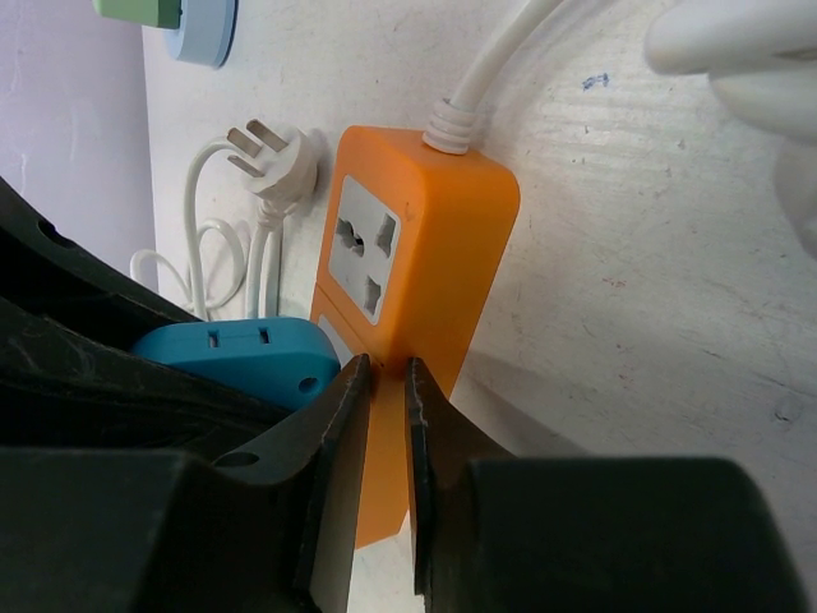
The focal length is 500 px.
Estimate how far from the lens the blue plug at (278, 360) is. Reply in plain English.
About 5 inches from the camera.
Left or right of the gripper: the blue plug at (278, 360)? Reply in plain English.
From what I can see, left.
